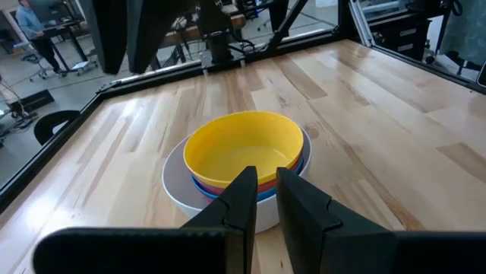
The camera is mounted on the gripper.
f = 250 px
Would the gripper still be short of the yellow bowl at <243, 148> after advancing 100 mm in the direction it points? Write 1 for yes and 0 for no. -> 1
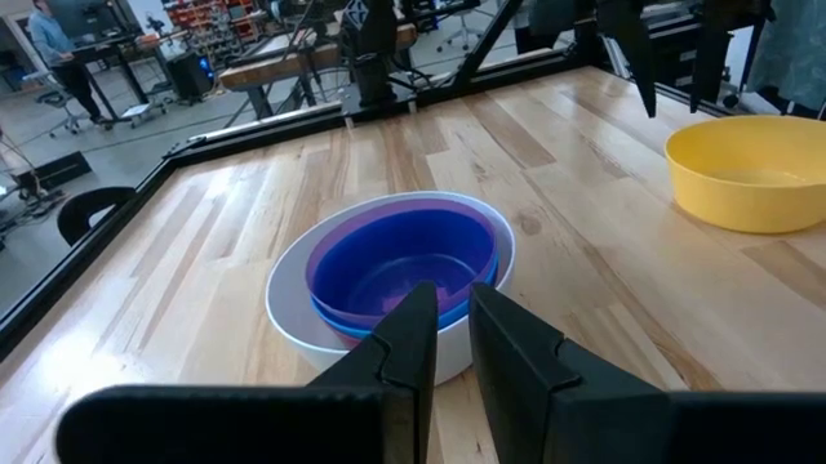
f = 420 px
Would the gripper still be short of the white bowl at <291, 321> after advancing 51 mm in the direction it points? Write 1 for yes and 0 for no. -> 1
